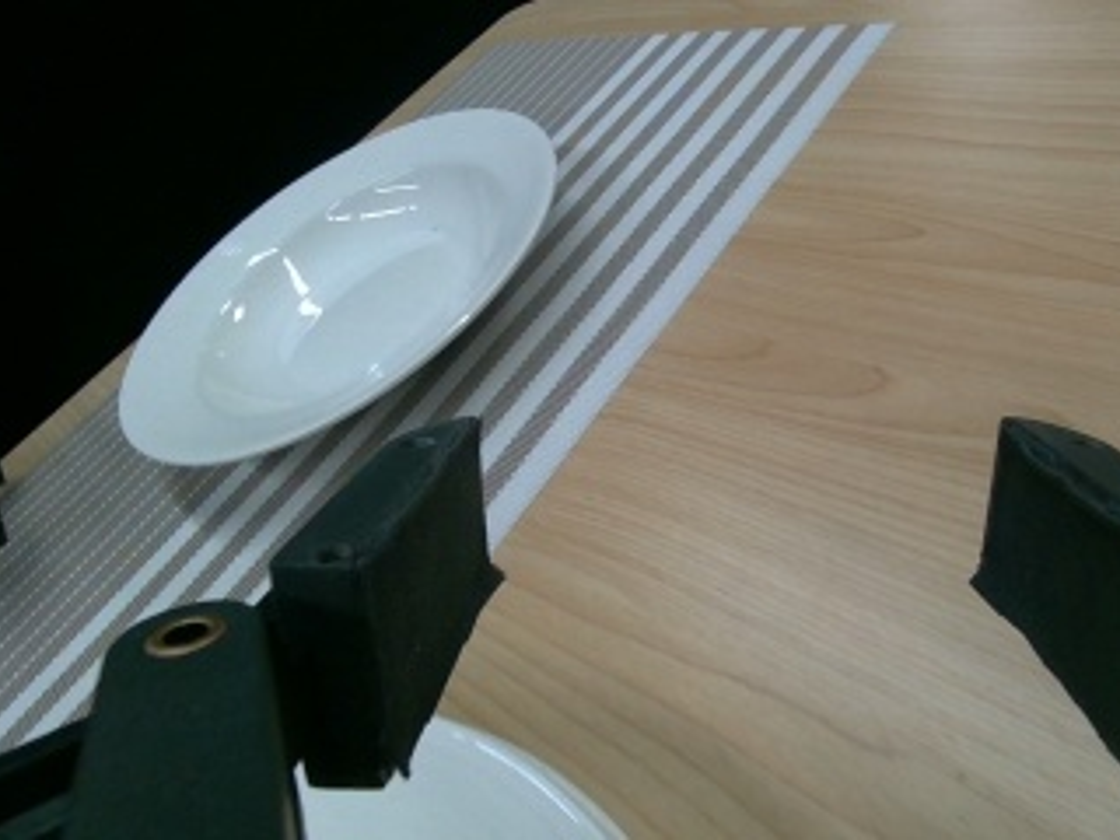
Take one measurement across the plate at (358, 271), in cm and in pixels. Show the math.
True size ≈ 20.6 cm
Opposite edges: (131, 442), (545, 131)
Apparent size = sqrt((545 - 131)^2 + (442 - 131)^2) = 518 px
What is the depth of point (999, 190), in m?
0.256
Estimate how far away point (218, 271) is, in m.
0.368
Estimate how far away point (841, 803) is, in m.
0.160
